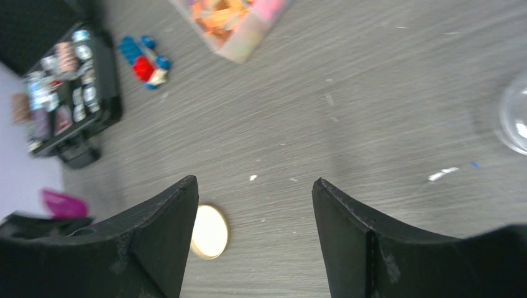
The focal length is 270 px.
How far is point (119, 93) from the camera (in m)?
0.565
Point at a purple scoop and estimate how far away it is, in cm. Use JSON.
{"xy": [66, 206], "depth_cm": 51.8}
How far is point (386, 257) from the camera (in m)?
0.064
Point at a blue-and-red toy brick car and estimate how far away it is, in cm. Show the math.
Location: (148, 63)
Endpoints: (129, 36), (162, 82)
Size in the image = √((162 - 129)² + (82 - 36)²) = 57 px
Real size ≈ 10.4 cm
Distance from the camera = focal length · real size / size in the image = 270 · 10.4 / 57 = 49.3 cm
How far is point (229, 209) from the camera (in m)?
0.416
